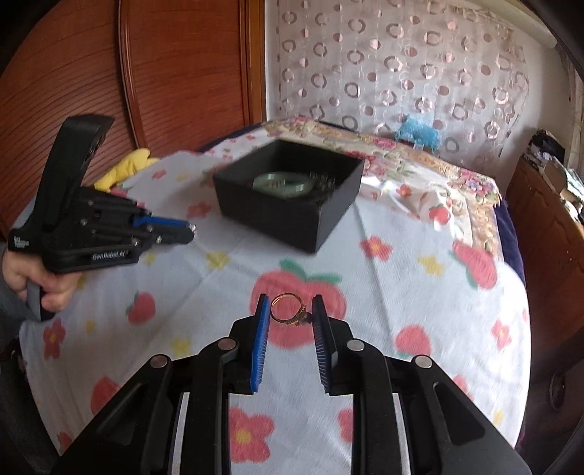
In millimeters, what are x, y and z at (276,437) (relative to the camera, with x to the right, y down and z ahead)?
(-9, 125, 107)

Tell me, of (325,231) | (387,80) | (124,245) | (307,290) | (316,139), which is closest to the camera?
(124,245)

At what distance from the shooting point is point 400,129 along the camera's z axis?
1.563 m

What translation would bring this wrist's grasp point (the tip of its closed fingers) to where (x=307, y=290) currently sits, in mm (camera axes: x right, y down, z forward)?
(13, 1, 60)

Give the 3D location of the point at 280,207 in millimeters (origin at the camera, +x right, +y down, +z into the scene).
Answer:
(-9, -34, 195)

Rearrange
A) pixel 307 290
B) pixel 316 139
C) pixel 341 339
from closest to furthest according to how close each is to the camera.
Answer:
1. pixel 341 339
2. pixel 307 290
3. pixel 316 139

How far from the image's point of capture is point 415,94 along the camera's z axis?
4.286 ft

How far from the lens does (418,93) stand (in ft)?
4.225

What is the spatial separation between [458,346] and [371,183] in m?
0.732

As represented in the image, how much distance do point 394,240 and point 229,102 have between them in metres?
1.202

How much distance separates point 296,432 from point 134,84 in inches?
40.84

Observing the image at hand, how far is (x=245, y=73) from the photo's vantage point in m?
0.984

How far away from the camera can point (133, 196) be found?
30.4cm

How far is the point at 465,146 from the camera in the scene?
1.295 metres

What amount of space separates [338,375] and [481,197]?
1.215 m

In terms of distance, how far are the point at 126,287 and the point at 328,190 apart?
0.859 ft

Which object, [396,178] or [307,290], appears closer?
[307,290]

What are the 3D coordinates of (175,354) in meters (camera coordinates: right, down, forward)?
(-0.091, 0.085, 0.144)

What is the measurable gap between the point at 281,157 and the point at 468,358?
0.326m

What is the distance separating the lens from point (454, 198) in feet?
2.598

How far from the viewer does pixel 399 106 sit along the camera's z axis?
1456mm

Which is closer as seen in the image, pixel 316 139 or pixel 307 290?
pixel 307 290

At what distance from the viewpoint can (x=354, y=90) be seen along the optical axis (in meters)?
1.532

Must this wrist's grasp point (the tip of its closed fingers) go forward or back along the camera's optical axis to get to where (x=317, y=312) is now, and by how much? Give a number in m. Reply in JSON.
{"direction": "back", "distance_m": 0.024}

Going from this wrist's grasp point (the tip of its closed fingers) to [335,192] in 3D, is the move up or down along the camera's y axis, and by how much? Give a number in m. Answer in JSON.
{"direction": "up", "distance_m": 0.083}

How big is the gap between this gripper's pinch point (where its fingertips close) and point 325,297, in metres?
0.061

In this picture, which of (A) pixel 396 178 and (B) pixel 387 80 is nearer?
(A) pixel 396 178
